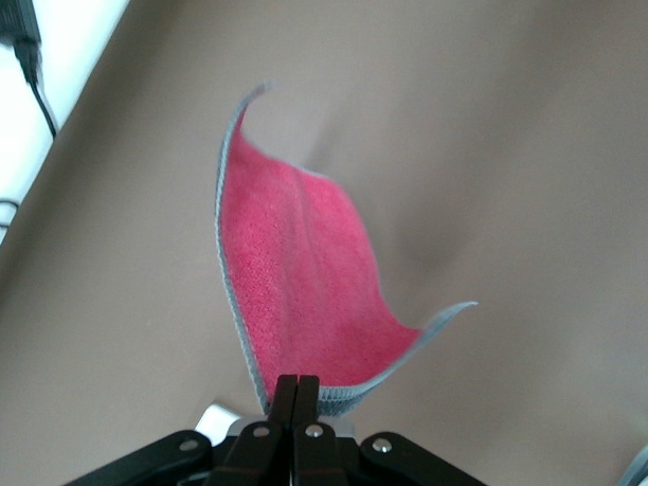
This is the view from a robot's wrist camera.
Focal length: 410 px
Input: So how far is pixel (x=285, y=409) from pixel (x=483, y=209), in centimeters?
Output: 48.2 cm
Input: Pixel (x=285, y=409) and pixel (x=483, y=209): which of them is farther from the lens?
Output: Pixel (x=483, y=209) is farther.
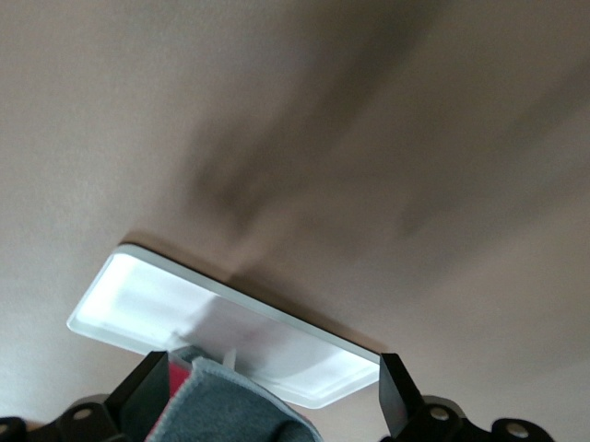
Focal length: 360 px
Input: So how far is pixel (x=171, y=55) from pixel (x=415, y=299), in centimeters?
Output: 21.0 cm
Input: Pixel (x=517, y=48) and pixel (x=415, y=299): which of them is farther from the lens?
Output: Pixel (x=415, y=299) is farther.
